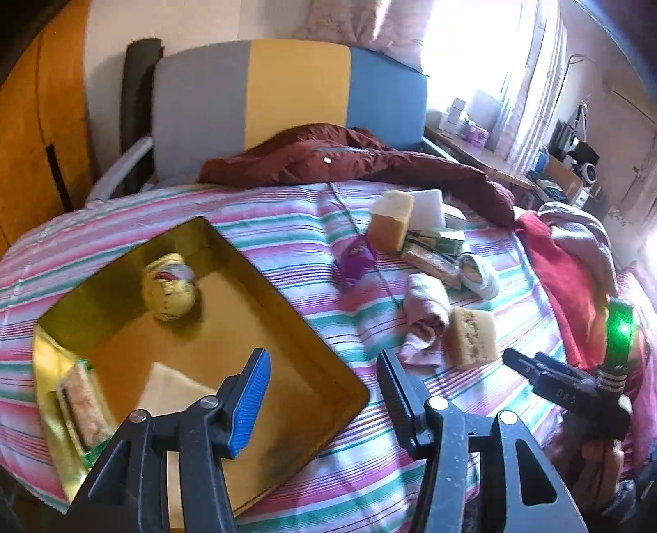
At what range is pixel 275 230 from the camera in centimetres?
34.9

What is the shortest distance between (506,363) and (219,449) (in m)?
0.247

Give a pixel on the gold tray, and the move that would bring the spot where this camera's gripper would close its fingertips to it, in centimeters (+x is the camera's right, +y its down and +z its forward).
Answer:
(230, 328), offset (-9.5, 0.8, 11.6)

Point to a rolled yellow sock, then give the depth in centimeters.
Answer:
[168, 287], 20.8 centimeters

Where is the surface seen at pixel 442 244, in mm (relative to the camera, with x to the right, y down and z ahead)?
(181, -65, 349)

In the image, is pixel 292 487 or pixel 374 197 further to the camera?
pixel 374 197

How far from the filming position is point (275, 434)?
184 mm

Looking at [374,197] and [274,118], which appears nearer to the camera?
[374,197]

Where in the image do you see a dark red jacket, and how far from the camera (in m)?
[328, 160], 0.419 m

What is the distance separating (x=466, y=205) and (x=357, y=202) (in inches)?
12.31

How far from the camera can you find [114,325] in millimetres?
220

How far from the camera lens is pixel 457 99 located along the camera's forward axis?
0.849 m

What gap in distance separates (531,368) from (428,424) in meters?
0.175

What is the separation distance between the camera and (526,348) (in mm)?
275

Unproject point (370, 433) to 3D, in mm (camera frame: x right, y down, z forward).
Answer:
(42, 130, 195)

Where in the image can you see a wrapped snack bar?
(78, 402)

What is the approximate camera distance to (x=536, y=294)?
13.83 inches

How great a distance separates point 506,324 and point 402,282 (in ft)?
0.598

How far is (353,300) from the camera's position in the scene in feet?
0.970

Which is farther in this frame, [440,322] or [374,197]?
[374,197]

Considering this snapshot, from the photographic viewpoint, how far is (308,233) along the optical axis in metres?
0.356
